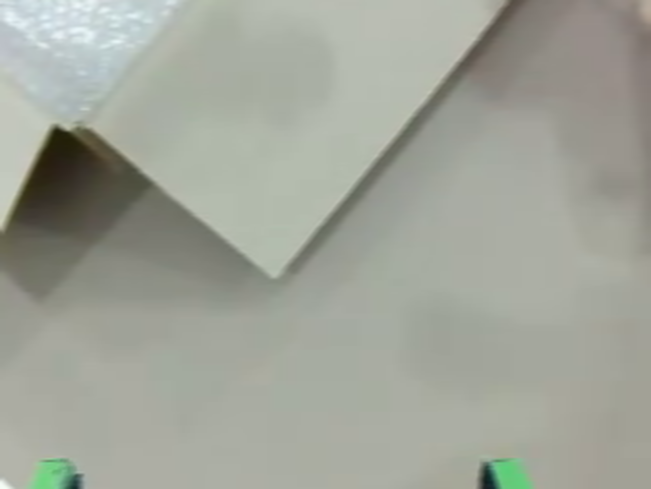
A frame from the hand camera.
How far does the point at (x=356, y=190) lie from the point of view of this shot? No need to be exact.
From the look of it, the point at (x=356, y=190) is 387 mm from the camera.
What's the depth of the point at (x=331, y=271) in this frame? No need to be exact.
The depth of the point at (x=331, y=271) is 382 mm.
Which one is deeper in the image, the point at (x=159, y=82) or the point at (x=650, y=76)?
Ranking the point at (x=650, y=76) and the point at (x=159, y=82) by depth, the farther comes out as the point at (x=650, y=76).
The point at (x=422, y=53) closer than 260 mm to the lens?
No
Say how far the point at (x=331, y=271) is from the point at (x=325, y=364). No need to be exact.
The distance separating the point at (x=331, y=271) and the point at (x=325, y=364) is roughly 51 mm.
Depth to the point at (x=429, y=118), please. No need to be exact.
In camera coordinates, the point at (x=429, y=118) has a depth of 393 mm.
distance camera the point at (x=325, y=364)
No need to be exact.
From the lens, the point at (x=325, y=364) is about 377 mm away.
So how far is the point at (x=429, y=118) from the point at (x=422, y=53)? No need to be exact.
As the crow flies, the point at (x=429, y=118) to the point at (x=422, y=53) is 47 mm.
